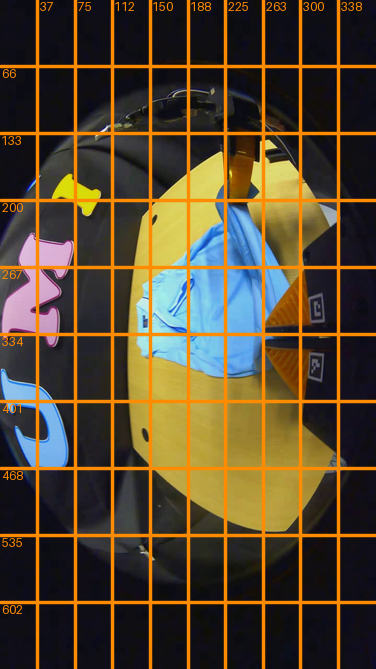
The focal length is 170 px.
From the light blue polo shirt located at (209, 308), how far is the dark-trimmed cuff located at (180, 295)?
Approximately 91 mm
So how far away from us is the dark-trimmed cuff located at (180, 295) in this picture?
Approximately 363 mm
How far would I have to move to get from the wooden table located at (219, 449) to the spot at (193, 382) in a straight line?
Approximately 157 mm
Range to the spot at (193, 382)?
Approximately 341 mm
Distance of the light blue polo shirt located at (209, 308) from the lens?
Approximately 313 mm
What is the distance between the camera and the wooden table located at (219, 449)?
Approximately 277 mm
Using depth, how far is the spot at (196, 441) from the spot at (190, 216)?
Approximately 568 mm
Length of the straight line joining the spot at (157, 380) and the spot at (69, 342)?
Approximately 325 mm
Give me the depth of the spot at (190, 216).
Approximately 377 mm
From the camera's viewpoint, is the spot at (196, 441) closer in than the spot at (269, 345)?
No
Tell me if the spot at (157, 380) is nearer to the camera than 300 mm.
No
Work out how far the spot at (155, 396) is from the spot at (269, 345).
Approximately 414 mm
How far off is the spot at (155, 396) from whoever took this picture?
Approximately 447 mm
